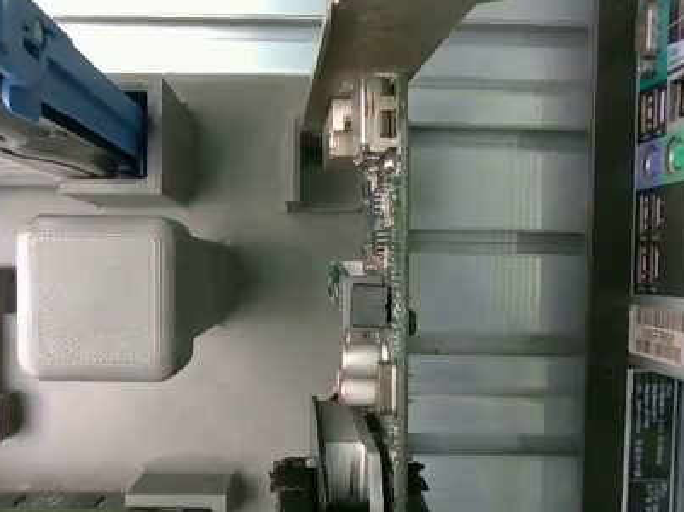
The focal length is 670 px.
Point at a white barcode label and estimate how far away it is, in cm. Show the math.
Position in the image: (659, 330)
Opposite edges: (654, 359), (661, 310)
Span in the image = √((661 − 654)² + (359 − 310)²) = 49 px
Physical span ≈ 1.7 cm
Distance from the camera = focal length × physical span / span in the image = 670 × 1.7 / 49 = 23.2 cm
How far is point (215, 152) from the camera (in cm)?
25.6
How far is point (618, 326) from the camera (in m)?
0.245
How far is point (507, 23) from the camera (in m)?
0.256
